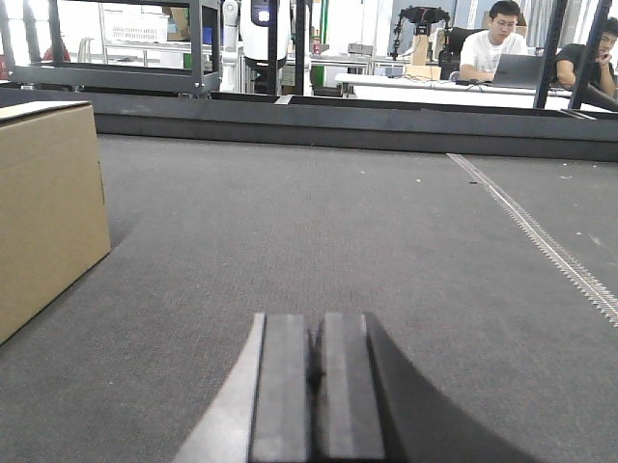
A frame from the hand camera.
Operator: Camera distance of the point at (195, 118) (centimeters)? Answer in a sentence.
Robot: The distance from the camera to the point at (195, 118) is 97.8 cm.
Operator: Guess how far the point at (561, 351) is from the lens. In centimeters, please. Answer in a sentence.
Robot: The camera sees the point at (561, 351) at a depth of 37.7 cm.
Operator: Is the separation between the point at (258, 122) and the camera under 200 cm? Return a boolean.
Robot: true
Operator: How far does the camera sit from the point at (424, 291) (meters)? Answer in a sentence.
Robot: Looking through the camera, the point at (424, 291) is about 0.456 m away.
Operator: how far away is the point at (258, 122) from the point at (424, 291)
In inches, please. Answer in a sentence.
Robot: From the point at (424, 291) to the point at (258, 122) it is 24.6 in.
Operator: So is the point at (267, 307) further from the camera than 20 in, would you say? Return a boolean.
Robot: false
